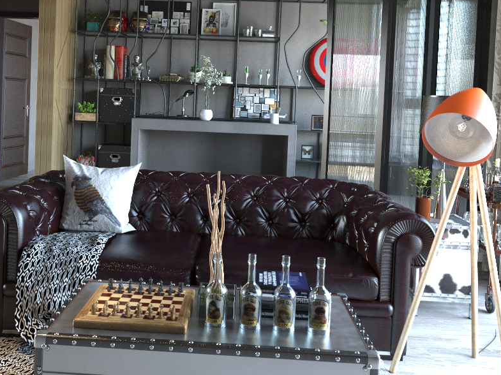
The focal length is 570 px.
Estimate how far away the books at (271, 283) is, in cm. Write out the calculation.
Endpoints: (256, 283), (309, 286)
Physical size ≈ 22.8 cm
Size in the image = √((309 - 256)² + (286 - 283)²) = 53 px
Distance = focal length × physical size / size in the image = 570 × 22.8 / 53 = 245.2 cm
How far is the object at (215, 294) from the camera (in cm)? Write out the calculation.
Endpoints: (219, 252), (214, 327)
Physical size ≈ 29.4 cm
Size in the image = √((219 - 214)² + (327 - 252)²) = 75 px
Distance = focal length × physical size / size in the image = 570 × 29.4 / 75 = 223.4 cm
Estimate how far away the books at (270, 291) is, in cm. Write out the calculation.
Endpoints: (259, 286), (309, 288)
Physical size ≈ 21.8 cm
Size in the image = √((309 - 259)² + (288 - 286)²) = 50 px
Distance = focal length × physical size / size in the image = 570 × 21.8 / 50 = 248.5 cm
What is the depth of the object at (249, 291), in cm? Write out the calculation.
Endpoints: (250, 253), (250, 329)
Physical size ≈ 29.7 cm
Size in the image = 329 - 253 = 76 px
Distance = focal length × physical size / size in the image = 570 × 29.7 / 76 = 222.8 cm
